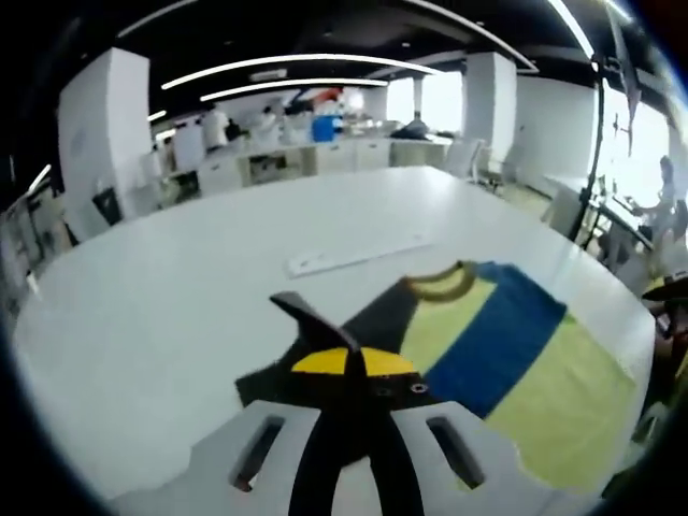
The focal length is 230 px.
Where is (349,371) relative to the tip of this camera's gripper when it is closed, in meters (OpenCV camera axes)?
(0.001, 0.006, -0.025)

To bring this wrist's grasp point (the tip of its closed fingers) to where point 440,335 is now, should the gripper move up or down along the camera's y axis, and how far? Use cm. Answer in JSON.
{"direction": "down", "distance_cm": 5.0}

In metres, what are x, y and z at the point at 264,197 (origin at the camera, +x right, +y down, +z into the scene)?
(-0.284, -0.180, 0.687)

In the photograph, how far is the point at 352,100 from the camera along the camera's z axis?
17.390ft

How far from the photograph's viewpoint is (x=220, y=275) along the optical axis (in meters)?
0.36

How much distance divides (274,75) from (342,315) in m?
6.79

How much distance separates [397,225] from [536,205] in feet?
12.74

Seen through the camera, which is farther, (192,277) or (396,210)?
(396,210)

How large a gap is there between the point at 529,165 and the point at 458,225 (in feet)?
14.92

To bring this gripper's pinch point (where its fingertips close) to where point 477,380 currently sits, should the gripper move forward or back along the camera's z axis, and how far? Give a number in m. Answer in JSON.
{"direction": "forward", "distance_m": 0.068}

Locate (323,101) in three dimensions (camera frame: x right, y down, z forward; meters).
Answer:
(-0.813, -4.109, 5.197)

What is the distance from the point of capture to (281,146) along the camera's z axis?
1.87m

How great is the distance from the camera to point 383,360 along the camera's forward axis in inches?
3.85

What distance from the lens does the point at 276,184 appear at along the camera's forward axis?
803mm

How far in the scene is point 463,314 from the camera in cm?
27.7

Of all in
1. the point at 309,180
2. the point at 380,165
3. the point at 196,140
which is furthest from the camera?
the point at 380,165

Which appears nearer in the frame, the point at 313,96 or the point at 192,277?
the point at 192,277

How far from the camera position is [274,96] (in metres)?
5.01

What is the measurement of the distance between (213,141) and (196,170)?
2.19 metres

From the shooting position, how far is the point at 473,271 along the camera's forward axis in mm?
353

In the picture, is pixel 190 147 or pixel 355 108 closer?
pixel 190 147

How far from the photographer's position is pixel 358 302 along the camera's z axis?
1.018 feet

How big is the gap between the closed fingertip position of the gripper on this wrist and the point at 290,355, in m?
0.15

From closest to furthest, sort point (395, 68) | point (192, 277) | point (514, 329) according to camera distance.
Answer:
point (514, 329) → point (192, 277) → point (395, 68)

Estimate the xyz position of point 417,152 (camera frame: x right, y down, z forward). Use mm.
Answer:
(827, -1291, 2649)

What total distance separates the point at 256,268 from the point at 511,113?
4.96m

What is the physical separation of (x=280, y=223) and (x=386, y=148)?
6.933ft
